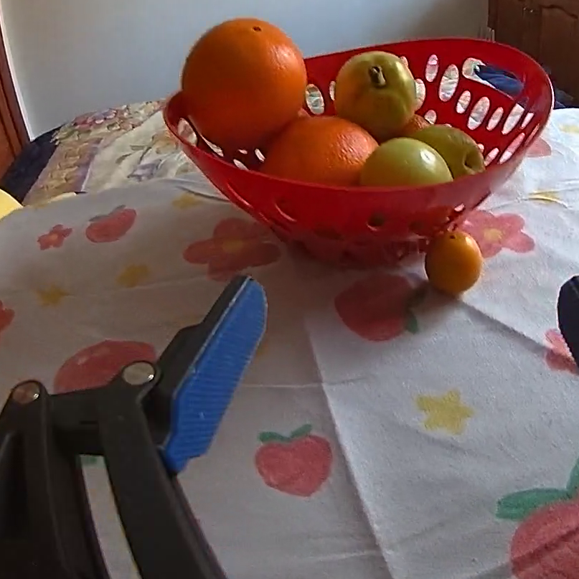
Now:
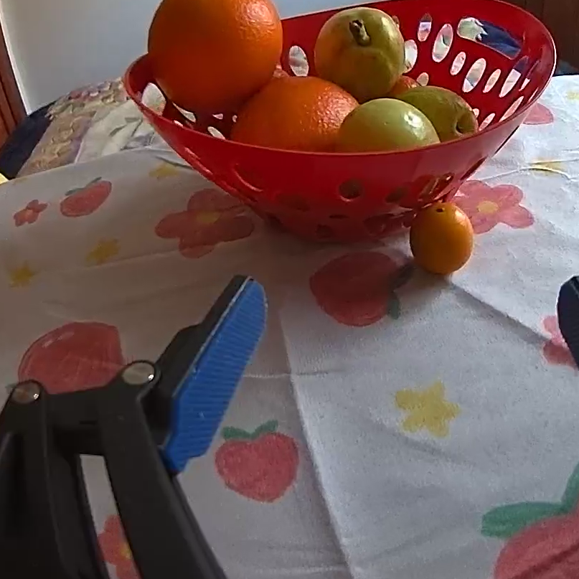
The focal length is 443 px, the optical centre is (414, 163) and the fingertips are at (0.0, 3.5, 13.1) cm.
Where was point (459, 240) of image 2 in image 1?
[469, 262]
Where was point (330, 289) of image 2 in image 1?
[353, 309]
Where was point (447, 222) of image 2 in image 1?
[458, 247]
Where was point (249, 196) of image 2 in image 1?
[283, 226]
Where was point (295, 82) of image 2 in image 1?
[319, 122]
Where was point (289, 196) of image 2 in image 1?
[320, 226]
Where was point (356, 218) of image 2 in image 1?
[378, 245]
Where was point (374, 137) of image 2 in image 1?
[395, 174]
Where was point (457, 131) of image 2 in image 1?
[466, 166]
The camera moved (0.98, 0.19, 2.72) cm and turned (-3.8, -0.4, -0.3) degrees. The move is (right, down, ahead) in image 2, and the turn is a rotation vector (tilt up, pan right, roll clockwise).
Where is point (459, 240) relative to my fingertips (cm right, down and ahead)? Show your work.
Match in image 1: (469, 262)
Lens distortion: too large to triangulate
Estimated depth ≈ 21.2 cm
Right of the camera = (x - centre x) * depth / focal length = (459 - 414) * 21.2 / 443 = 2.2 cm
Down from the camera = (y - centre y) * depth / focal length = (240 - 163) * 21.2 / 443 = 3.7 cm
From the fingertips = (right, down, depth) - fingertips = (2.2, 3.7, 21.2) - (0.0, 3.5, 13.1) = (2.2, 0.2, 8.1) cm
Would the fingertips close on that exact spot? no
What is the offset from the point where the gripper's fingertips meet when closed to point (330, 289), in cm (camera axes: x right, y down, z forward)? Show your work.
Match in image 1: (353, 309)
Lens distortion: small
Corrected for the turn = (353, 309) rotated by (3.8, 0.4, 0.3) degrees = (357, 277)
Shift in x = 357 - 330 = 27 px
Pixels from centre = 357 - 414 = -57 px
Depth = (focal length * move right - pixels from centre * move ahead) / shift = (443 * 0.98 - (-57) * 2.72) / 27 = (434.14 - (-155.04)) / 27 = 589.18 / 27 = 21.8 cm
Right of the camera ≈ -4.3 cm
Down from the camera ≈ 6.5 cm
From the fingertips = (right, down, depth) - fingertips = (-4.3, 6.5, 21.8) - (0.0, 3.5, 13.1) = (-4.3, 3.0, 8.7) cm
Would the fingertips close on that exact spot? no
